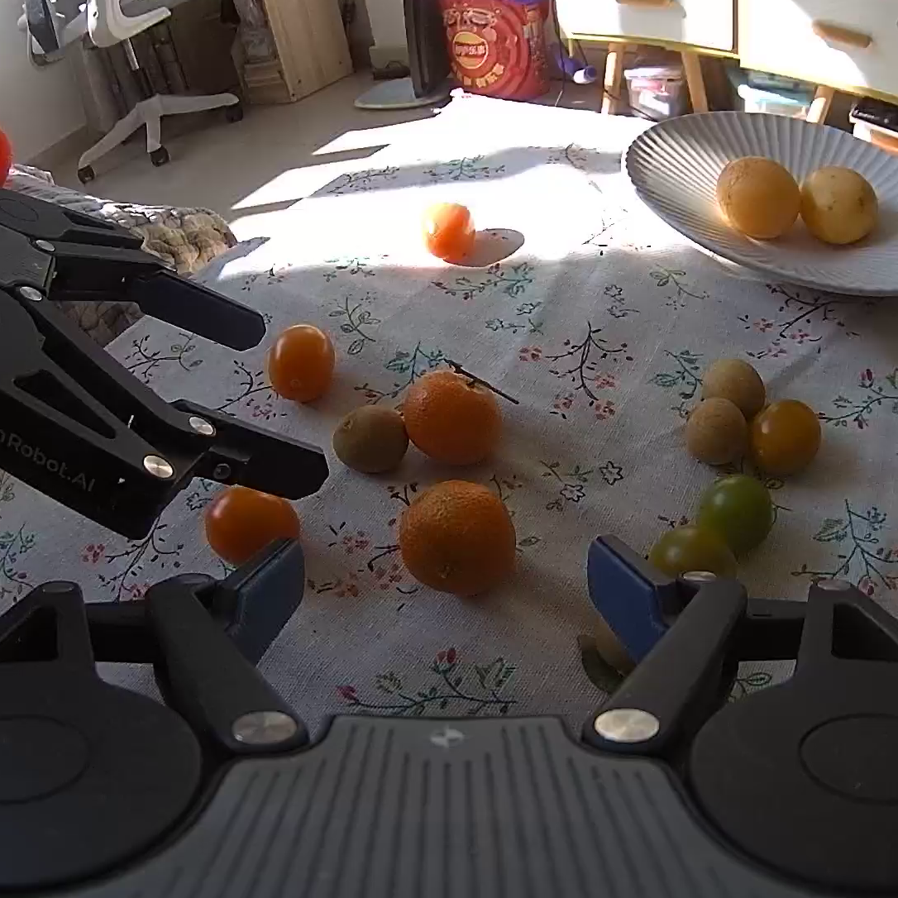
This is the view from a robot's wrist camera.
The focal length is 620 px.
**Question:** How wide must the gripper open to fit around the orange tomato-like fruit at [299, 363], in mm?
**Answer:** 29 mm

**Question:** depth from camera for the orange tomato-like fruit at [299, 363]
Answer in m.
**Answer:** 0.257 m

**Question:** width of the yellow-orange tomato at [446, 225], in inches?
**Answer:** 1.1 in

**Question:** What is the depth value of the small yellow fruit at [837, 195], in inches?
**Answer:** 10.5 in

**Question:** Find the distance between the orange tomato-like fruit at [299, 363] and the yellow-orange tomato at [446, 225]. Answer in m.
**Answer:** 0.116 m

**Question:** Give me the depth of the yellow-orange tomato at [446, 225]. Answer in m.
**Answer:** 0.317 m

